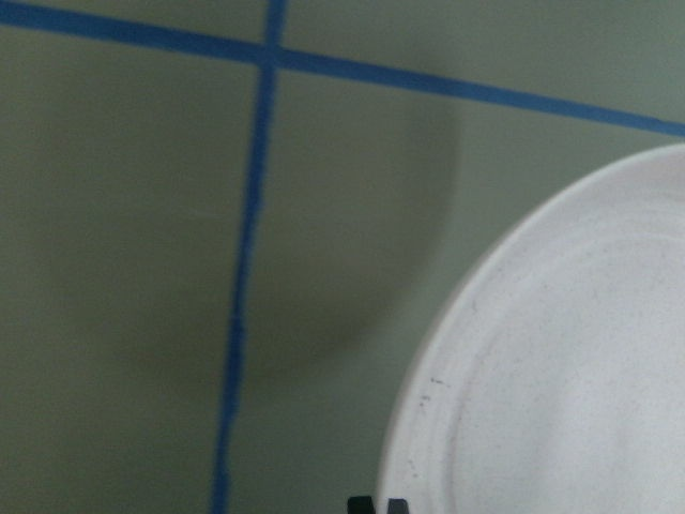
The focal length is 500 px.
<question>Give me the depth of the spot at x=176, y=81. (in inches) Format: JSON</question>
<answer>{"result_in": 8.9}</answer>
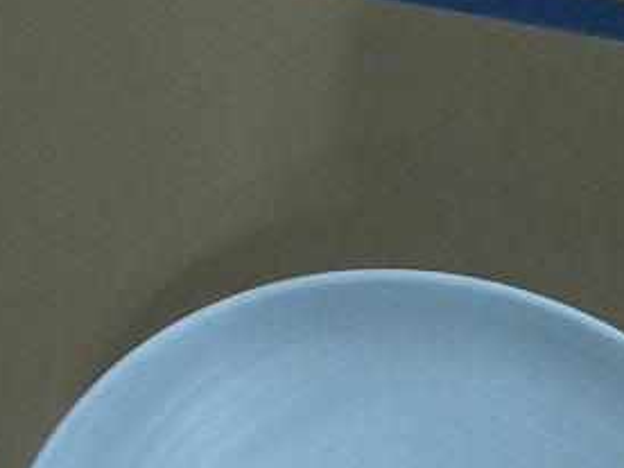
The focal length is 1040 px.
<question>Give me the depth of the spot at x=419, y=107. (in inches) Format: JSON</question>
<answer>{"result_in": 10.5}</answer>
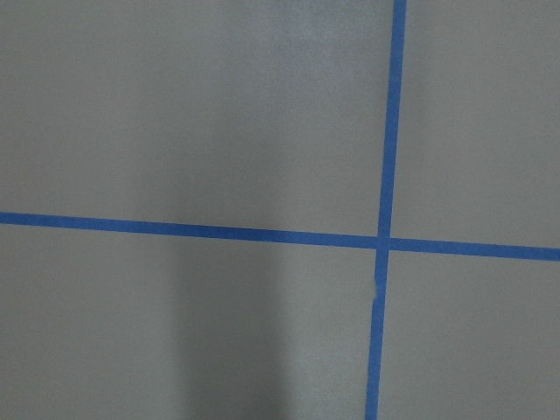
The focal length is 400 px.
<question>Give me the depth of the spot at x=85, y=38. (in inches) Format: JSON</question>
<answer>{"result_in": 13.2}</answer>
